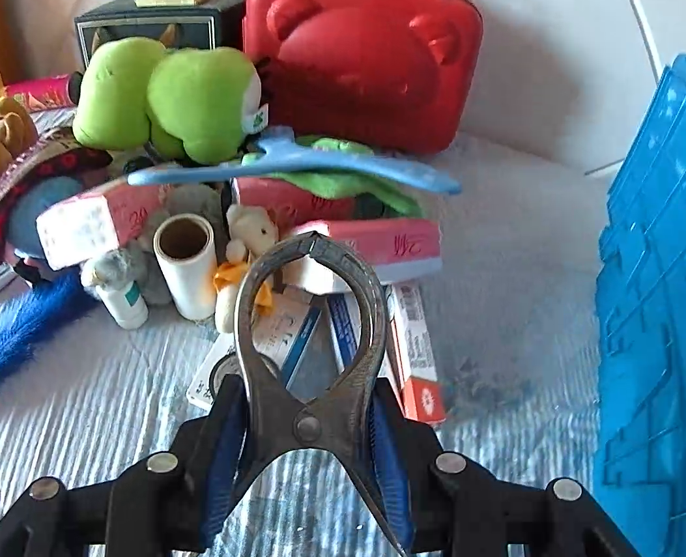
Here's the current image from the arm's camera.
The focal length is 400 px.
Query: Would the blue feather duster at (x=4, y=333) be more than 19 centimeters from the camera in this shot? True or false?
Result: True.
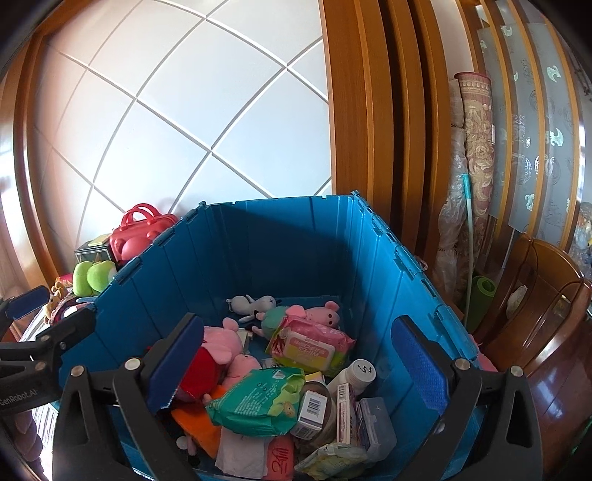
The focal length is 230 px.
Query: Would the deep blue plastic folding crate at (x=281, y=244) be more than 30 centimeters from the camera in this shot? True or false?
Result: True.
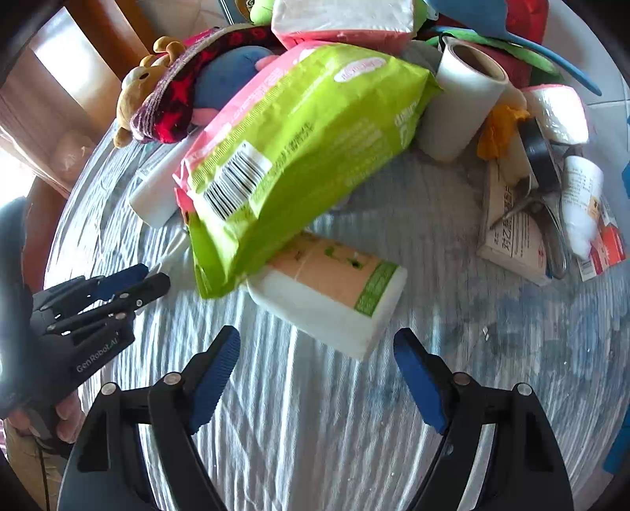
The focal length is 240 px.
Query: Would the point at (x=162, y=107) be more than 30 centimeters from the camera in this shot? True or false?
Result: False.
